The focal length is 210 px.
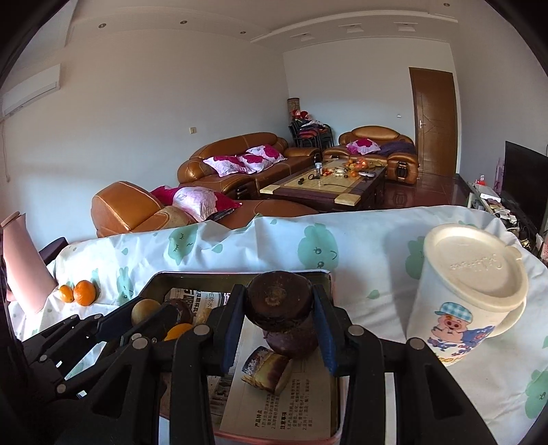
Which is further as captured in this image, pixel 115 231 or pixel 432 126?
pixel 432 126

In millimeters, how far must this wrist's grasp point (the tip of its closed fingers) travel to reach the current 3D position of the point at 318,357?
81

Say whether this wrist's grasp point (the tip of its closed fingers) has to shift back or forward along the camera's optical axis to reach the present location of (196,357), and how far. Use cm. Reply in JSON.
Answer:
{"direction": "back", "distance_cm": 7.0}

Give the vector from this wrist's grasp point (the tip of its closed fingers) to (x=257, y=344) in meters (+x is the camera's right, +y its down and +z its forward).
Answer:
(-0.019, 0.065, 0.049)

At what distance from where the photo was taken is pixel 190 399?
0.138 feet

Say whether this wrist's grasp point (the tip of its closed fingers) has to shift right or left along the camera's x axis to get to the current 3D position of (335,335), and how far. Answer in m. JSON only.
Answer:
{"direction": "right", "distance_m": 0.022}

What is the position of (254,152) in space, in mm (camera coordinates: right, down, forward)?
(-313, -1188, 2812)

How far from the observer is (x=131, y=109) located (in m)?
1.687

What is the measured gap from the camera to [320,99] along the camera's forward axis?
3.618 metres

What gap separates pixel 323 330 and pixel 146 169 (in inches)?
105.57

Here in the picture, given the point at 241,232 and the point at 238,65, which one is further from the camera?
the point at 238,65

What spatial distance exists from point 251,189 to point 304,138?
211.8 centimetres

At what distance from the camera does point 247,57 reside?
2771 mm

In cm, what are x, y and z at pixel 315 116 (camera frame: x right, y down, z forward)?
(82.0, -250.6, 384.4)

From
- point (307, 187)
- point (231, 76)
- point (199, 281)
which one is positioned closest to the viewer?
point (199, 281)

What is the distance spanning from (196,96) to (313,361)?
3234 mm

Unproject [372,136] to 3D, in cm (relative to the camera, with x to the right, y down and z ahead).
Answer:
(168.3, -175.7, 312.9)

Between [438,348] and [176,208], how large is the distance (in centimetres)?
127.9

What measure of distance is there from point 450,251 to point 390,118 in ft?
13.898

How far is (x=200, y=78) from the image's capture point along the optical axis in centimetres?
228.2

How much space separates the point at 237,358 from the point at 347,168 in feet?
6.546

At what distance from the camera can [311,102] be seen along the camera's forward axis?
147.09 inches

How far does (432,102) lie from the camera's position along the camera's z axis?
2.481 metres

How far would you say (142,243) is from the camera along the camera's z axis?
10.42 inches

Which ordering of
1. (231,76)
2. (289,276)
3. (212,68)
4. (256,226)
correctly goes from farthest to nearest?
1. (231,76)
2. (212,68)
3. (256,226)
4. (289,276)

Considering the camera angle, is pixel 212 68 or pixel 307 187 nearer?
pixel 307 187

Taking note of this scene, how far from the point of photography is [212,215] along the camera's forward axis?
135.1 centimetres
